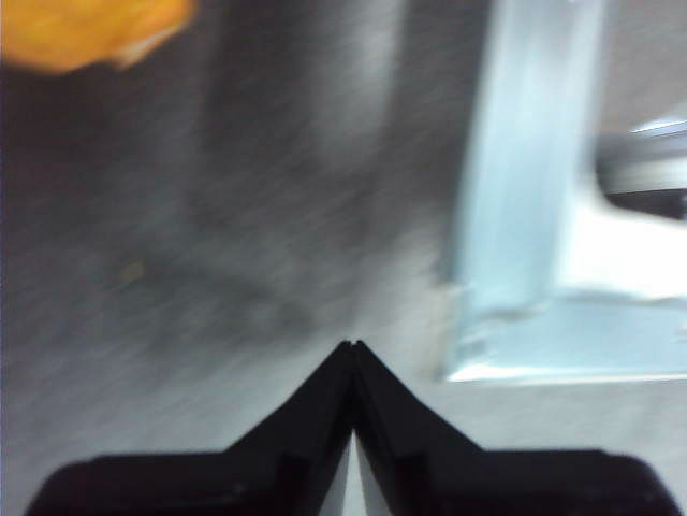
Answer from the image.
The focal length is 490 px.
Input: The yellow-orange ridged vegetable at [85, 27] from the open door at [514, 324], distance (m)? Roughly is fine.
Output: 0.10 m
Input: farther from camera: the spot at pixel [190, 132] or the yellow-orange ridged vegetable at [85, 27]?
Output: the spot at pixel [190, 132]
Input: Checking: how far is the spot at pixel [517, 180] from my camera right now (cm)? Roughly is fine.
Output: 10 cm
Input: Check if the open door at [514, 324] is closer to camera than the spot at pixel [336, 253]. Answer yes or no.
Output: yes
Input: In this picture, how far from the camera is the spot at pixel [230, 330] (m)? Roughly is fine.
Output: 0.13 m
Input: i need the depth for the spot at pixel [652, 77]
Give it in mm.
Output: 187 mm
